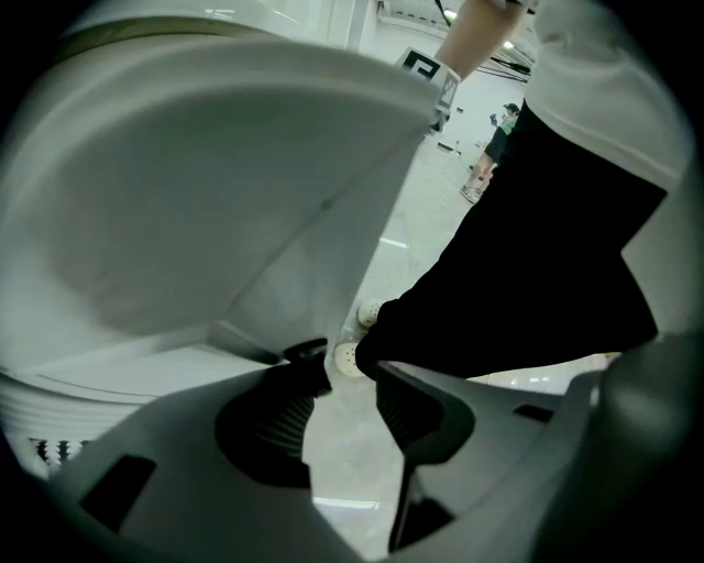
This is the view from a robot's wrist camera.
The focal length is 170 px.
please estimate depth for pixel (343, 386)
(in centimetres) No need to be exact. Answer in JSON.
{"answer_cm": 55}
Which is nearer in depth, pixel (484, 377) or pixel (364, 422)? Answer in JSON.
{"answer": "pixel (364, 422)"}
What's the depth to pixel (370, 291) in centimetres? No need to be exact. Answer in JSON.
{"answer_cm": 77}
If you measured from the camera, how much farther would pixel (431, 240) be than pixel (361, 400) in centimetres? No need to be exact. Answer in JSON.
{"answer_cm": 53}
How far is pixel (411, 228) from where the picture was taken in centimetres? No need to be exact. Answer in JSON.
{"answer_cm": 108}
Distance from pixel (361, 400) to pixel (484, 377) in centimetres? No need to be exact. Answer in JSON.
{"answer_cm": 67}
